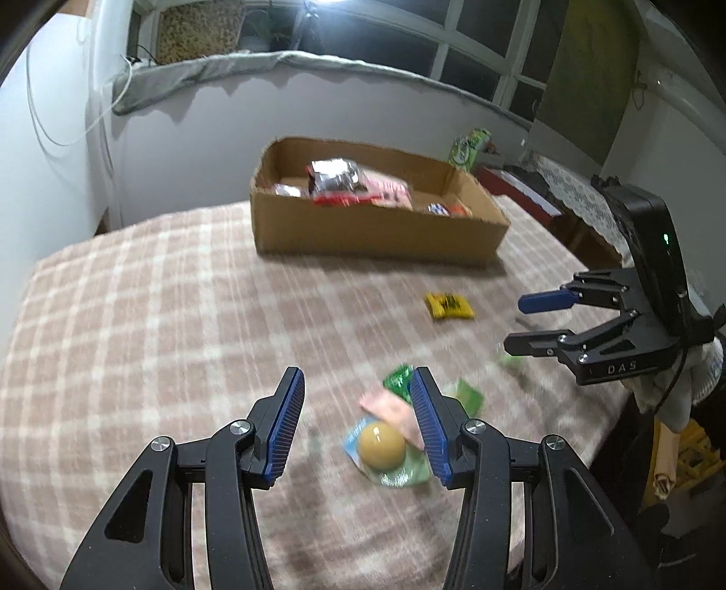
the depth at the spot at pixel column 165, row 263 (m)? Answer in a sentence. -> Seen from the camera, the spot at pixel column 165, row 263 lies at a depth of 0.21 metres.
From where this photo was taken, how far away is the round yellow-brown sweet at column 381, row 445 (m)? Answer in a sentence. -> The z-distance from the camera to the round yellow-brown sweet at column 381, row 445 is 0.13 metres.
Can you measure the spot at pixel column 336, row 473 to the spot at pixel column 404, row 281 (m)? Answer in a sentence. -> Measured point to point, the spot at pixel column 336, row 473 and the spot at pixel column 404, row 281 are 0.17 metres apart.
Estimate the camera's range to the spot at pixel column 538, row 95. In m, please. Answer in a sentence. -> Seen from the camera, the spot at pixel column 538, row 95 lies at a depth of 1.39 metres.
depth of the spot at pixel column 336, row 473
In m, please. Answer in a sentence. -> The range from the camera to the spot at pixel column 336, row 473 is 0.13 metres.
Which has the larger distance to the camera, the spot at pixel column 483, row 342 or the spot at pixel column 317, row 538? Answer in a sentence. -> Comparing the spot at pixel column 483, row 342 with the spot at pixel column 317, row 538, the object at greater depth is the spot at pixel column 483, row 342.
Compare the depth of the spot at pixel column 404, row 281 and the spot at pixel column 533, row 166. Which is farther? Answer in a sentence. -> From the camera's viewpoint, the farther of the spot at pixel column 404, row 281 and the spot at pixel column 533, row 166 is the spot at pixel column 533, row 166.
